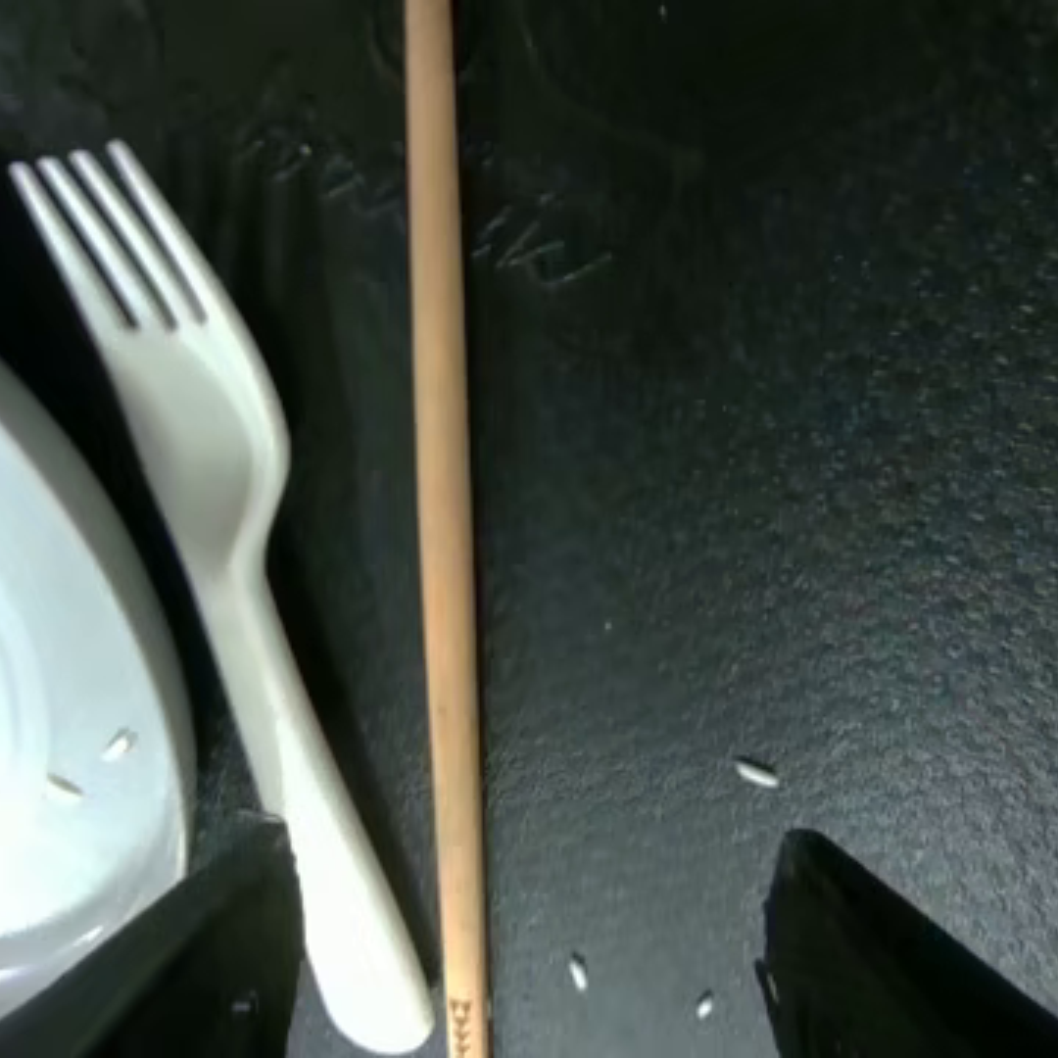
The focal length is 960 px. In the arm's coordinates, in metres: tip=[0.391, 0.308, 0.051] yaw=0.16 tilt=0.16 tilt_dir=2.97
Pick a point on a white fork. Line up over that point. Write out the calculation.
White fork: at (166, 324)
Where the gripper would land: (589, 620)
Offset right in the picture ≈ -0.060 m
Offset up in the picture ≈ 0.044 m
Picture right, in the arm's axes = (cos(yaw), sin(yaw)) = (cos(0.16), sin(0.16)) = (0.987, 0.159)
Picture up, in the arm's axes = (-sin(yaw), cos(yaw)) = (-0.159, 0.987)
Move = offset right · picture right + offset up · picture up = -0.060 · (0.987, 0.159) + 0.044 · (-0.159, 0.987) = (-0.066, 0.034) m
Goal = tip + move = (0.391, 0.308) + (-0.066, 0.034) = (0.325, 0.342) m
Length of the move = √((-0.066)² + 0.034²) = 0.074 m
Already lined up (within 0.02 m)? 0.074 ≥ 0.02, so no
